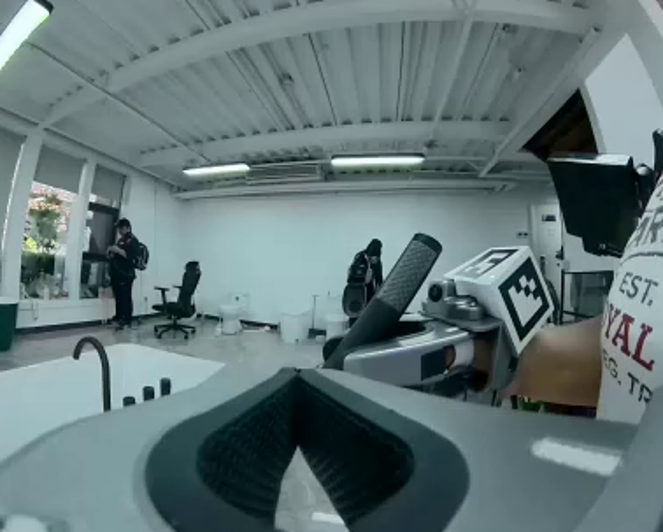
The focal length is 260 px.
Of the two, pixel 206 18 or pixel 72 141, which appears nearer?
pixel 206 18

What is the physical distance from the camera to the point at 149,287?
424.7 centimetres

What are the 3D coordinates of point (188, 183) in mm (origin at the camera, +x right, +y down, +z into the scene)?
(-2961, -1715, 4819)

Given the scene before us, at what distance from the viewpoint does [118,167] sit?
3.420 metres

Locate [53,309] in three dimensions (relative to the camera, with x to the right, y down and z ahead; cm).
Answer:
(-377.3, 71.7, 245.8)

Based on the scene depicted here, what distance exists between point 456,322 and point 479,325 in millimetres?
22

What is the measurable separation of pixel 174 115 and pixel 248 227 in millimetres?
2522

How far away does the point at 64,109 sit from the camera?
175.5 cm

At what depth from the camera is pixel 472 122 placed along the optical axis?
2.785m

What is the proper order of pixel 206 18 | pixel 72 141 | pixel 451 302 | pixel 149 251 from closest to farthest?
1. pixel 451 302
2. pixel 206 18
3. pixel 72 141
4. pixel 149 251

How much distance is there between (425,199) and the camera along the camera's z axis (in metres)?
4.444

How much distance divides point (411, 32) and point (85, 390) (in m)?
3.198

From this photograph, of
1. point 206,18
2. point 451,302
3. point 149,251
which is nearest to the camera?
point 451,302

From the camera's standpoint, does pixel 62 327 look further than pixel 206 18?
Yes

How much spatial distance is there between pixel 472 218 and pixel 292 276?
10.885 ft

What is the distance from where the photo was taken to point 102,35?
1.169 m

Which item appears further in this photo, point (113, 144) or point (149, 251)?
point (149, 251)

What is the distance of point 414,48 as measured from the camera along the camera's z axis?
5.741 ft

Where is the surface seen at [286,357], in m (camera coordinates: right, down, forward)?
(-0.564, 1.208, 3.363)

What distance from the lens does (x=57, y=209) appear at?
2.490 m

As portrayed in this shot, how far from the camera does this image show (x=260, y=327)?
15.661 feet

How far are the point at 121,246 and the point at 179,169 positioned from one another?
1.851m

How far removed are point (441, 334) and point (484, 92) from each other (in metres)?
3.077
